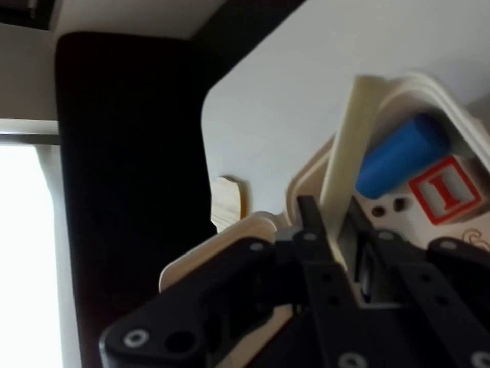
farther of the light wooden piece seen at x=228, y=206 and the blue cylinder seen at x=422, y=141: light wooden piece
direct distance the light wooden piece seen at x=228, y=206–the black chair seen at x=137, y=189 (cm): 55.3
